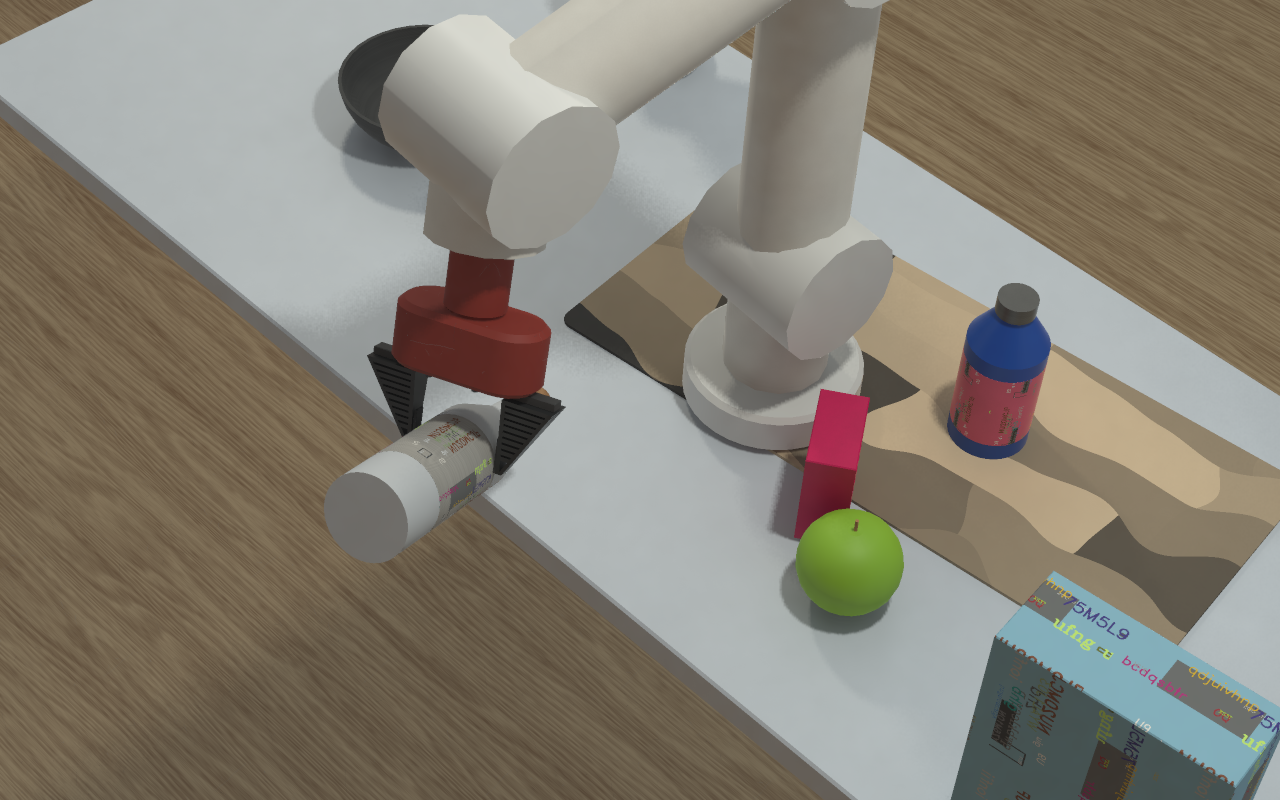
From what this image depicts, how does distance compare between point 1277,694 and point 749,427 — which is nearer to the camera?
point 1277,694

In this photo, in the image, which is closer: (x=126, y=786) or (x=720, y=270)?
(x=720, y=270)

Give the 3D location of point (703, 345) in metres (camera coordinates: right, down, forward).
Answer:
(0.048, -0.041, 1.674)

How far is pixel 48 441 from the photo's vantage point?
2.710m

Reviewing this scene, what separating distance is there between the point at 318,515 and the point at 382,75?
34.24 inches

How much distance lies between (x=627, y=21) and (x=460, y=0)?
70.8 cm

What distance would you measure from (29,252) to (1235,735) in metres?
2.085

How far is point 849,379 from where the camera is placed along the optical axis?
1.657m

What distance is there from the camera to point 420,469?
4.549 ft

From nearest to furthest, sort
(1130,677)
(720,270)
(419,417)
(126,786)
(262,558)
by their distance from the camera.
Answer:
(1130,677) → (419,417) → (720,270) → (126,786) → (262,558)

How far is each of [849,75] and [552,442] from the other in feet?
1.248

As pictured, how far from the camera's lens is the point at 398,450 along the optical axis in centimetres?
139.7

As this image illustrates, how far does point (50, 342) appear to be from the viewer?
2.825 m

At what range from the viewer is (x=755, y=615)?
1548 millimetres

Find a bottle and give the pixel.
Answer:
[415,483]

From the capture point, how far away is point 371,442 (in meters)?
2.734

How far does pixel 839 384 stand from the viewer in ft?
5.423

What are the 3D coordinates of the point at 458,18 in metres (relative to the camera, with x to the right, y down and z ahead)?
(-0.112, -0.236, 1.377)
